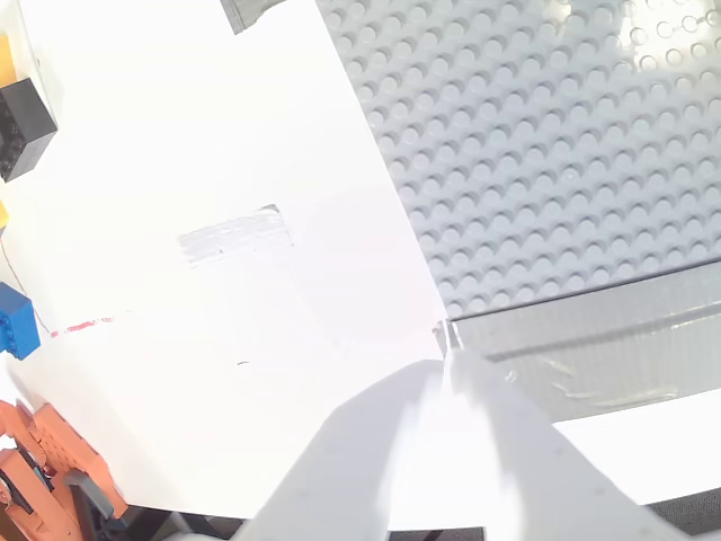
What's the depth of the spot at pixel (26,141) in this frame, in m? Reply in plain English.
That's 0.206m.
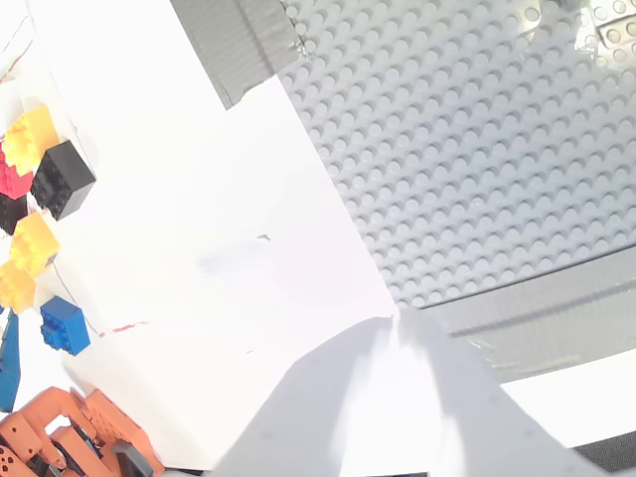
What's the depth of the spot at pixel (224,278) in this frame, in m? Reply in plain English.
That's 0.266m.
